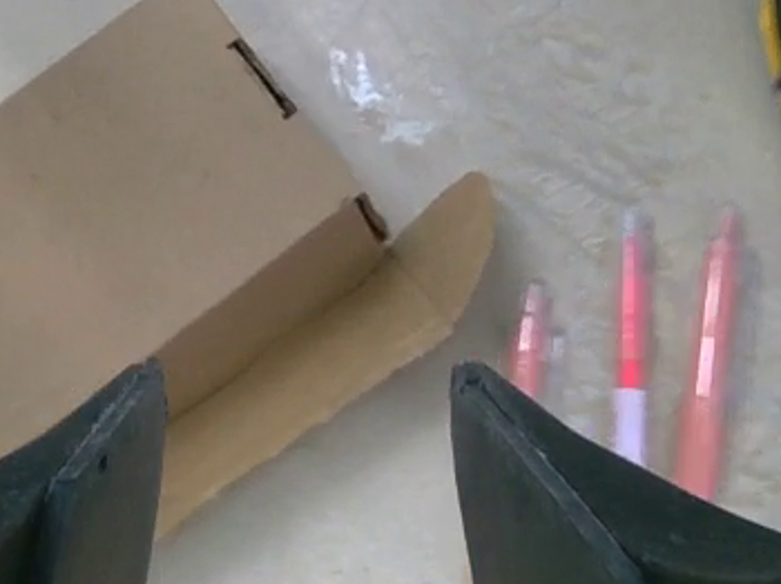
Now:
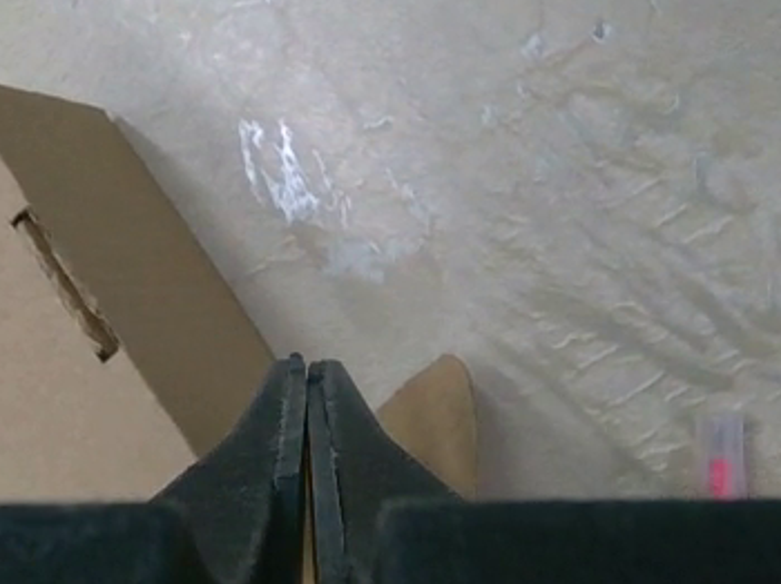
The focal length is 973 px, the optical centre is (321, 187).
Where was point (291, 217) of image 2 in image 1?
[362, 106]
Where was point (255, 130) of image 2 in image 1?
[340, 54]
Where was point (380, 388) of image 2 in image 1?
[419, 202]
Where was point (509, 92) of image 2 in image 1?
[504, 36]
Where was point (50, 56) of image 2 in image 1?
hidden
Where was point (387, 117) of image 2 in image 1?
[427, 48]
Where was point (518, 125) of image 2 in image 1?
[509, 54]
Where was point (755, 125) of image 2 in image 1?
[648, 57]
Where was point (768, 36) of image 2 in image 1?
[655, 9]
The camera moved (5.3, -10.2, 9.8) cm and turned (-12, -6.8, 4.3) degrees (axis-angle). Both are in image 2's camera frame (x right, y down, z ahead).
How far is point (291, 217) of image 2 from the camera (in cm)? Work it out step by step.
Match in image 1: (362, 106)
Lens distortion: small
With the camera's turn undone = (362, 106) rotated by (12, 6.8, -4.3) degrees = (469, -116)
Parallax in y = -116 - 217 = -333 px
Pixels from centre = -116 - 187 = -303 px
Depth = (focal length * move down - pixels from centre * move ahead) / parallax = (973 * (-10.2) - (-303) * 9.8) / (-333) = (-9924.6 - (-2969.4)) / (-333) = -6955.2 / (-333) = 20.9 cm
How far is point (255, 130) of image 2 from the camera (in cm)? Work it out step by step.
Match in image 1: (340, 54)
Lens distortion: small
With the camera's turn undone = (340, 54) rotated by (12, 6.8, -4.3) degrees = (442, -171)
Parallax in y = -171 - 130 = -301 px
Pixels from centre = -171 - 187 = -358 px
Depth = (focal length * move down - pixels from centre * move ahead) / parallax = (973 * (-10.2) - (-358) * 9.8) / (-301) = (-9924.6 - (-3508.4)) / (-301) = -6416.2 / (-301) = 21.3 cm
